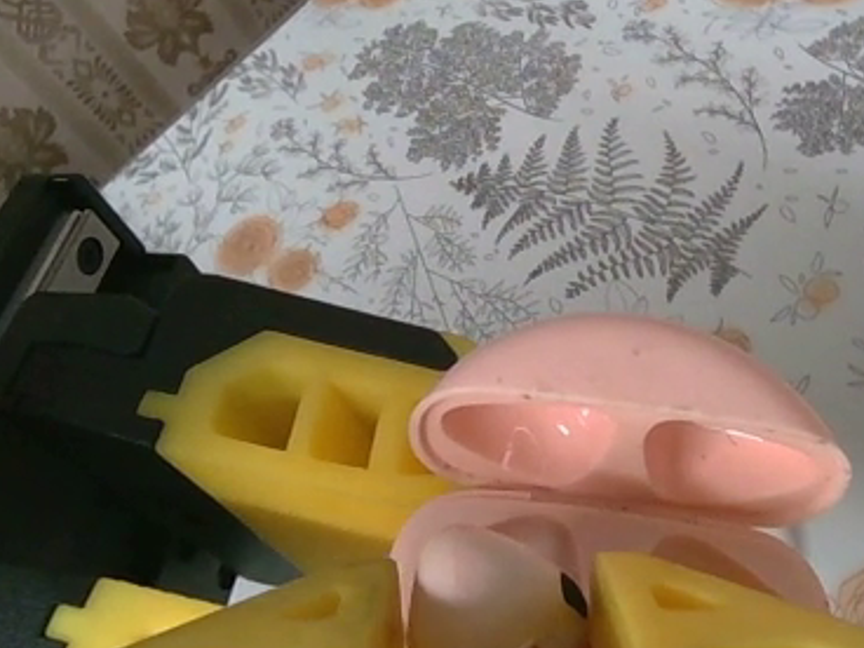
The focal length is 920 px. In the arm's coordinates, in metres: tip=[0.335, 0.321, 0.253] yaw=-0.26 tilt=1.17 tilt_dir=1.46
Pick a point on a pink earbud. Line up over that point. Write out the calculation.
Pink earbud: at (489, 618)
Going straight down, the gripper lands at: (495, 599)
Gap right in the image ≈ 0.001 m
Gap up in the image ≈ -0.005 m
Image right, in the arm's axes = (cos(yaw), sin(yaw)) = (cos(-0.26), sin(-0.26)) = (0.966, -0.257)
Image up, in the arm's axes = (-sin(yaw), cos(yaw)) = (0.257, 0.966)
Move = gap right · image right + gap up · image up = 0.001 · (0.966, -0.257) + (-0.005) · (0.257, 0.966) = (0.000, -0.005) m
Target = tip + move = (0.335, 0.321) + (0.000, -0.005) = (0.335, 0.316) m
Length of the move = √(0.000² + (-0.005)²) = 0.005 m
Lined up before moving (within 0.02 m)? 0.005 < 0.02, so yes
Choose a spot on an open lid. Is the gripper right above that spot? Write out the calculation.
Open lid: at (630, 416)
Going straight down, the gripper lands at: (495, 599)
Gap right in the image ≈ 0.017 m
Gap up in the image ≈ 0.015 m
Image right, in the arm's axes = (cos(yaw), sin(yaw)) = (cos(-0.26), sin(-0.26)) = (0.966, -0.257)
Image up, in the arm's axes = (-sin(yaw), cos(yaw)) = (0.257, 0.966)
Move = gap right · image right + gap up · image up = 0.017 · (0.966, -0.257) + 0.015 · (0.257, 0.966) = (0.020, 0.010) m
Target = tip + move = (0.335, 0.321) + (0.020, 0.010) = (0.355, 0.331) m
Length of the move = √(0.020² + 0.010²) = 0.022 m
Lined up (within 0.02 m)? 0.022 ≥ 0.02, so no
